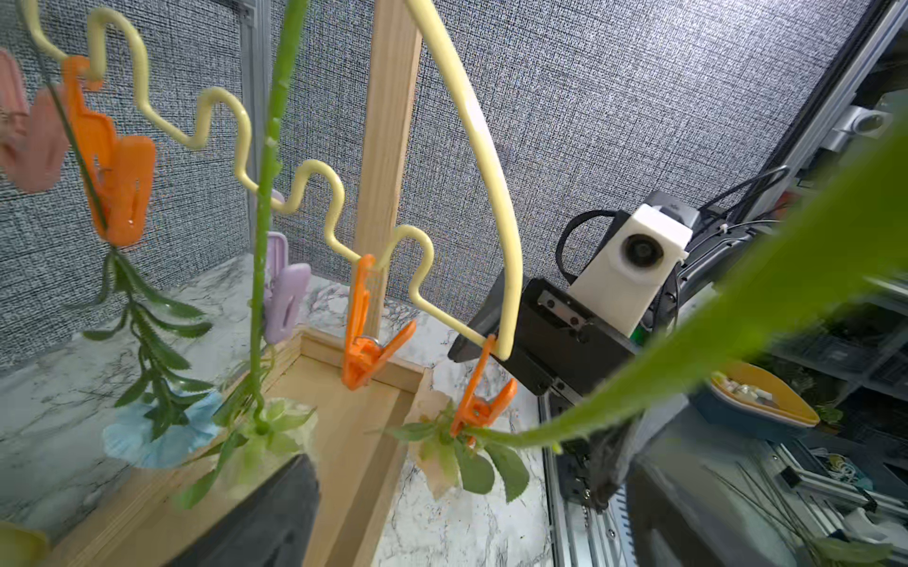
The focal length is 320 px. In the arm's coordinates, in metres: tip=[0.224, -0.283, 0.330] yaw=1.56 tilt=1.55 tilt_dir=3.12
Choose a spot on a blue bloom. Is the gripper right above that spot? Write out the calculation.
Blue bloom: pixel (130, 445)
Where the gripper would land: below the image
Gap right in the image ≈ -0.182 m
Gap up in the image ≈ 0.073 m
Image right, in the arm's axes = (cos(yaw), sin(yaw)) = (cos(1.56), sin(1.56)) = (0.011, 1.000)
Image up, in the arm's axes = (-sin(yaw), cos(yaw)) = (-1.000, 0.011)
Move = gap right × image right + gap up × image up = -0.182 × (0.011, 1.000) + 0.073 × (-1.000, 0.011) = (-0.075, -0.181) m
Target = tip + move = (0.224, -0.283) + (-0.075, -0.181) = (0.149, -0.464) m
Length of the move = √((-0.075)² + (-0.181)²) = 0.196 m
Lined up (within 0.02 m)? 0.196 ≥ 0.02, so no
